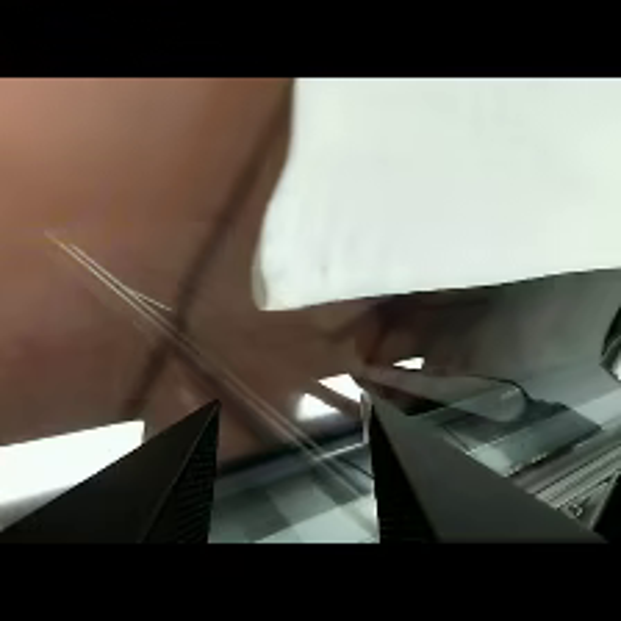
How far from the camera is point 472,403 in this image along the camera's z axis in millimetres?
443

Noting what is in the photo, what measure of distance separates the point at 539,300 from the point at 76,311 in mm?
312

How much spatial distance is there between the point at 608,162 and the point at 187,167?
281 mm

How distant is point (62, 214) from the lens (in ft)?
0.740

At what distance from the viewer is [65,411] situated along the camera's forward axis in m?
0.250

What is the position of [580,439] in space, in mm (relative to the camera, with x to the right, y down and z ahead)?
(261, 106, 598)

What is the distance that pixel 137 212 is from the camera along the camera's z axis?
0.240 m

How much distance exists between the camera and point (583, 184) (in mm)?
393

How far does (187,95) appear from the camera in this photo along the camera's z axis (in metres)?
0.237

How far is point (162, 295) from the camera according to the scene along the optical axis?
25.9 centimetres

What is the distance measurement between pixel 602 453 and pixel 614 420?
1.66 inches

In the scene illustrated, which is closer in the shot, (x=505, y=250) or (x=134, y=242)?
(x=134, y=242)

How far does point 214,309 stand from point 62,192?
7.9 cm

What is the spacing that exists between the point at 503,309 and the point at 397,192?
0.152 m

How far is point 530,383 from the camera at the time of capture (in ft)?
1.598

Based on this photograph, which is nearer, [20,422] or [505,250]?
[20,422]

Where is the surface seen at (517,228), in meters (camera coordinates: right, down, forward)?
(0.126, -0.051, 0.368)

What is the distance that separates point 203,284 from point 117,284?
37mm

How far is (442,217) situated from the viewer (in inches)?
12.75

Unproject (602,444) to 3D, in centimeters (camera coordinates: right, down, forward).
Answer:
(30.7, 12.1, 65.1)

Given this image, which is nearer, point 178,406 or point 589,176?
point 178,406
